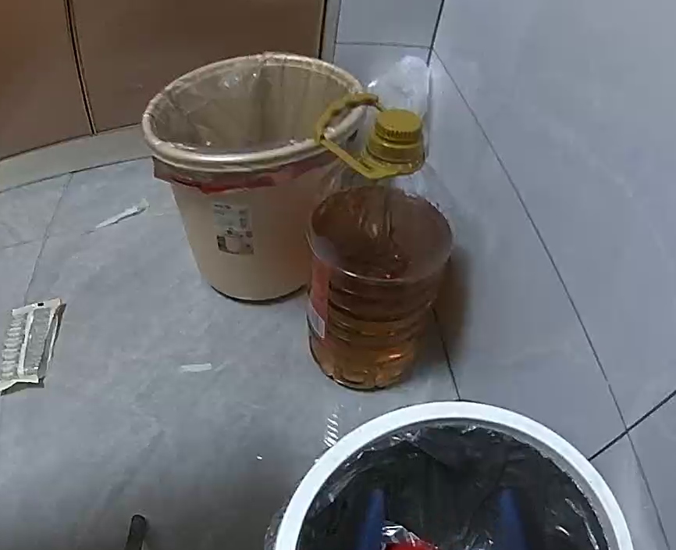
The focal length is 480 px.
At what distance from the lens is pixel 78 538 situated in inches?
18.57

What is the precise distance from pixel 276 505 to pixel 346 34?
0.631 meters

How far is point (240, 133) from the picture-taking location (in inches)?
26.89

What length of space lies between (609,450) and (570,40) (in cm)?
32.4

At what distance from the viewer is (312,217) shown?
499 millimetres

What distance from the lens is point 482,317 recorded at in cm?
52.4

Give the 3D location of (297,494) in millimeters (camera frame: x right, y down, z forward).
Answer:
(-30, 135, 279)

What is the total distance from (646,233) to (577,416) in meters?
0.165

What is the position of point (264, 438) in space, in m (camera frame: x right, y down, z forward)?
(-0.097, 0.198, 0.570)

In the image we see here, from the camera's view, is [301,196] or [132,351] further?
[132,351]

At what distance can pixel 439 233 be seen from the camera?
1.640 feet

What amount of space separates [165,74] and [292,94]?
0.317 m

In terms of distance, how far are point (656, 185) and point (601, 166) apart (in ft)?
0.197

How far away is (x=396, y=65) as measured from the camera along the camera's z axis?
2.048 ft

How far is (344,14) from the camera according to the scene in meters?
0.612

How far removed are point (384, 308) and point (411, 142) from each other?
0.581 feet

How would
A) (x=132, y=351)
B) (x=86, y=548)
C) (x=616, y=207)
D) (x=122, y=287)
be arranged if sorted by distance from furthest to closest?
(x=122, y=287) → (x=132, y=351) → (x=86, y=548) → (x=616, y=207)

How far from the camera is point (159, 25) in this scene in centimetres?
72.6

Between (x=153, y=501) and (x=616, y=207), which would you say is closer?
(x=616, y=207)

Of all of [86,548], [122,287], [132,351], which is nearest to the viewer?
[86,548]

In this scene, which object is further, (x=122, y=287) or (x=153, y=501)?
(x=122, y=287)

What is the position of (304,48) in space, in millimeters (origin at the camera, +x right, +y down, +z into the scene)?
(-79, -418, 818)

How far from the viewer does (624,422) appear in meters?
0.275
